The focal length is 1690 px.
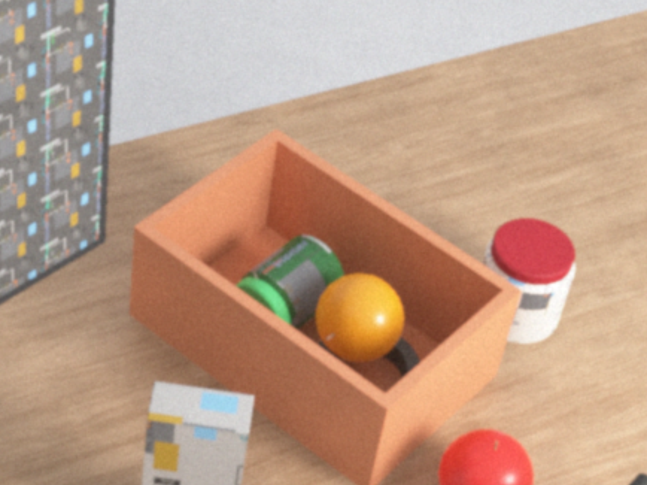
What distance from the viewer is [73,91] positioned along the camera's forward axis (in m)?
1.37

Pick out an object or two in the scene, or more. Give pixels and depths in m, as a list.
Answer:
- box (193, 464): 1.374 m
- jar (534, 273): 1.601 m

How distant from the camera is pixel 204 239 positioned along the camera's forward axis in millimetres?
1648

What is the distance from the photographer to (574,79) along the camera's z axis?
1.97 meters

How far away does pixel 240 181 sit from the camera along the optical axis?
1.64 m

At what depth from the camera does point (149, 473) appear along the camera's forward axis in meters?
1.39

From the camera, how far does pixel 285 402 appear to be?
5.020 ft

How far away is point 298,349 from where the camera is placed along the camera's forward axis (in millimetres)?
1475

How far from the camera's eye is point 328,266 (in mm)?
1616
